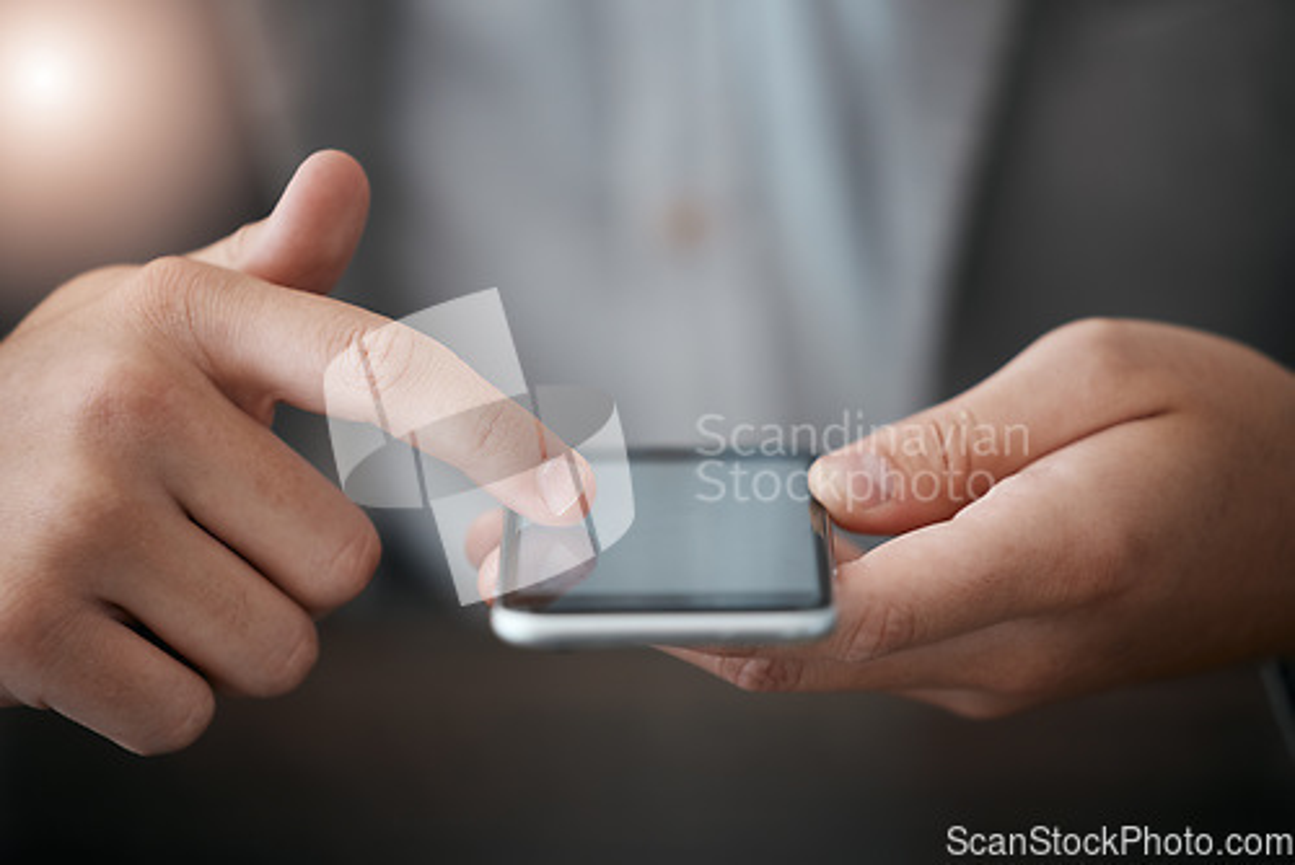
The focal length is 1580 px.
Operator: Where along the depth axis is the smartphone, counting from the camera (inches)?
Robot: 12.9 inches
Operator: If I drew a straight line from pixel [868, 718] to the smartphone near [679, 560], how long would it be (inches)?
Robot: 6.7 inches
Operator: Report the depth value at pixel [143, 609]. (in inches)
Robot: 13.9 inches
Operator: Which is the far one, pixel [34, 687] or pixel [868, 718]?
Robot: pixel [868, 718]
